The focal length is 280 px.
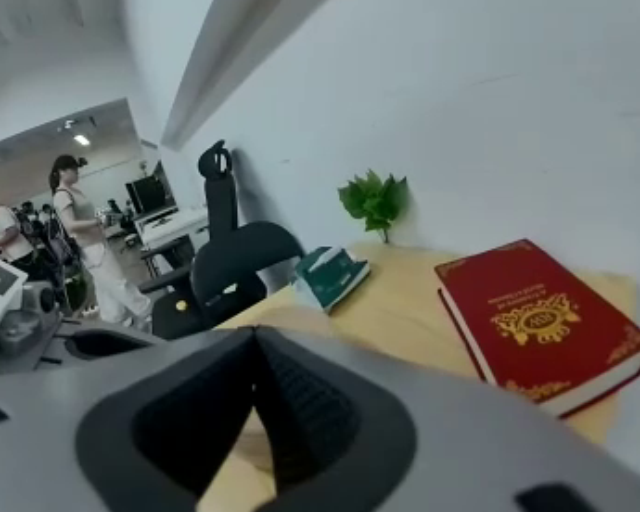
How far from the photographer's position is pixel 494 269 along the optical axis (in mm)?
420

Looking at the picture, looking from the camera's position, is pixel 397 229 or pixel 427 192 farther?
pixel 397 229

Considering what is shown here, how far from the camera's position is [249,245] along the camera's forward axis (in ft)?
3.580

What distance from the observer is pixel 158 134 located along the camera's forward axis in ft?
8.391

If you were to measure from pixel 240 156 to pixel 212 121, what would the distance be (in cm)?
34.9

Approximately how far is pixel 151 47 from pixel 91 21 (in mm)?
2006

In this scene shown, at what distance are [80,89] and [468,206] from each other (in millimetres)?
3615

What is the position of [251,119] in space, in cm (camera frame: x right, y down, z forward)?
(-26.3, -54.5, 100.6)

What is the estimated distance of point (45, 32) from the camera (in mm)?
1517

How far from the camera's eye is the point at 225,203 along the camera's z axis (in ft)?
3.862

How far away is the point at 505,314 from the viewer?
34.3 centimetres

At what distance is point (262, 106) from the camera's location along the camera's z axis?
89.0 centimetres

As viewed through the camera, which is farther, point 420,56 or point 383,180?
point 383,180

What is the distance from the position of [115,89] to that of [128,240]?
3372 mm

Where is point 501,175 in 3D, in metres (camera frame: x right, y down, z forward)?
(0.309, -0.119, 0.434)

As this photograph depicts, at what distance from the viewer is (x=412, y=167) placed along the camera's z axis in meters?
0.569

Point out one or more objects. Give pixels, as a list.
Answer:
- red book-shaped box [538, 323]

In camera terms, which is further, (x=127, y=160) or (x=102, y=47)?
(x=127, y=160)
